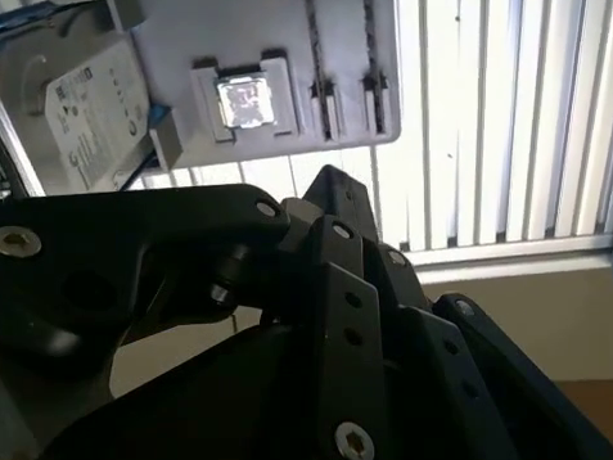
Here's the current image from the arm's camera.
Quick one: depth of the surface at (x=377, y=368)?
It's roughly 7.8 cm from the lens.

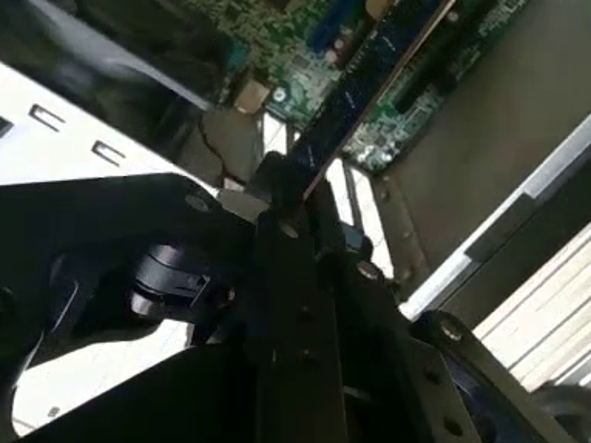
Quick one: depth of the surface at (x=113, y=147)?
It's roughly 19.5 cm from the lens.

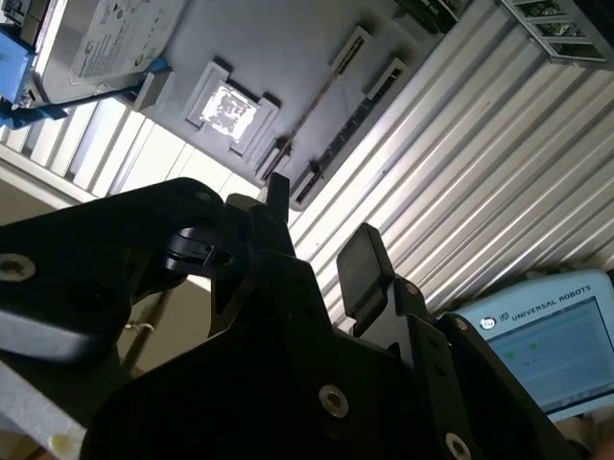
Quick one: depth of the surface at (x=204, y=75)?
It's roughly 29.6 cm from the lens.

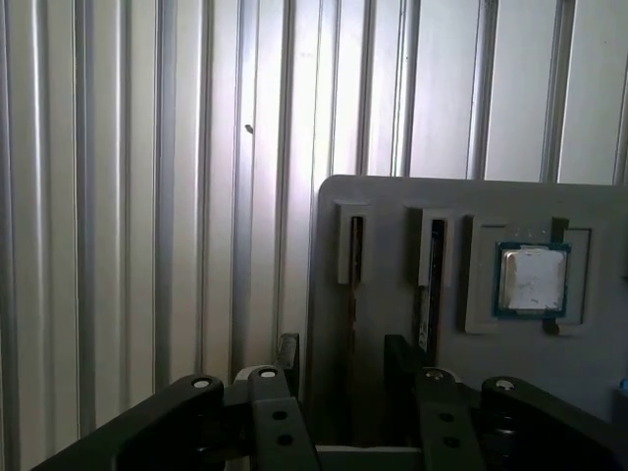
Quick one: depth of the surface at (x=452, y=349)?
It's roughly 19.8 cm from the lens.

